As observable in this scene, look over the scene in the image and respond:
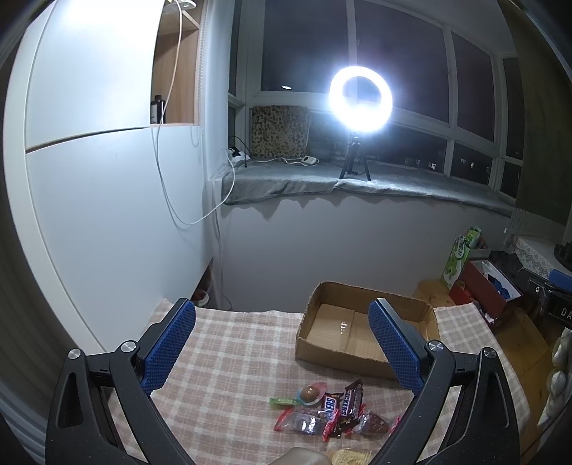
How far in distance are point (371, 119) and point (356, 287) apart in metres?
0.665

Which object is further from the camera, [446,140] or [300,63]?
[446,140]

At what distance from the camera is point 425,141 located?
1.307 meters

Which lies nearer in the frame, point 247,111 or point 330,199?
point 330,199

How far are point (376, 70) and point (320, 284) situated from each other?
1549 millimetres

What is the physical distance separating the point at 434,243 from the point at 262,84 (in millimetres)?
1385

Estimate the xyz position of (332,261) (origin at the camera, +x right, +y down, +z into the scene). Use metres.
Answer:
(0.206, 0.096, 0.876)

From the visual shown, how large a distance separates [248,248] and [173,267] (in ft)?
1.196

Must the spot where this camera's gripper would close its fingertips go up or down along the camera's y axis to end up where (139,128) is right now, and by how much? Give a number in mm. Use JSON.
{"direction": "up", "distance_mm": 257}

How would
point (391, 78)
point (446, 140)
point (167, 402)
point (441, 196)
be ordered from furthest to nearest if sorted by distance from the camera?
point (446, 140)
point (391, 78)
point (441, 196)
point (167, 402)

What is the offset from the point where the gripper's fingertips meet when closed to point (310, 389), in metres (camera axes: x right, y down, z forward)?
(0.045, 0.200, 0.148)

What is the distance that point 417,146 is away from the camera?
1332mm

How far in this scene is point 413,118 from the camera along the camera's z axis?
1.232 m

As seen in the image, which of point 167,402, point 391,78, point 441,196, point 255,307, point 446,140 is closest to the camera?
point 167,402

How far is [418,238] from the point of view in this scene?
2.680 ft

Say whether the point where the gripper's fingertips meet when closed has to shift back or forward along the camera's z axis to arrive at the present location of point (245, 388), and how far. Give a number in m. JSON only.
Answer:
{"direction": "forward", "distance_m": 0.163}

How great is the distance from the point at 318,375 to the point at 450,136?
1.900m

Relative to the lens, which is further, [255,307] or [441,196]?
[255,307]

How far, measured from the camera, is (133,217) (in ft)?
1.197

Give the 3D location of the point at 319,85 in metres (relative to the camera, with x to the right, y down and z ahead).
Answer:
(0.255, -1.018, 1.204)

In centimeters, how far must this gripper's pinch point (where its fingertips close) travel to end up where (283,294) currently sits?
85.7

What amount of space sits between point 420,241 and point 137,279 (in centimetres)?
100.8

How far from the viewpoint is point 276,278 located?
36.41 inches

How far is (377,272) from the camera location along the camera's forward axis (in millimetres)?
895

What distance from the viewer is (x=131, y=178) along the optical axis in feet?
1.129

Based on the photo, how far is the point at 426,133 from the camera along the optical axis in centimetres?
127.9

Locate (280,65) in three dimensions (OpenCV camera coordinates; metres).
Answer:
(-0.009, -1.154, 1.150)
